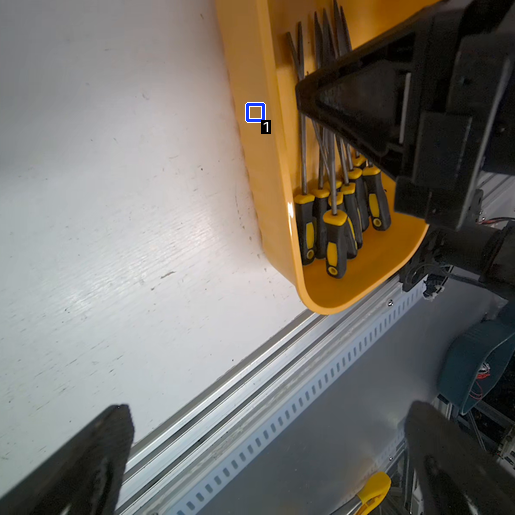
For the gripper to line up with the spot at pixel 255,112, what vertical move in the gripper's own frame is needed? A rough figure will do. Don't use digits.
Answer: Up: eight centimetres.
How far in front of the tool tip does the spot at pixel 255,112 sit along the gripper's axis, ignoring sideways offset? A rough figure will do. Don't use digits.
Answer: Twelve centimetres.
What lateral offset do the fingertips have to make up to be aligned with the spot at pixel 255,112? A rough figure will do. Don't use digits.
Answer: Left: one centimetre.
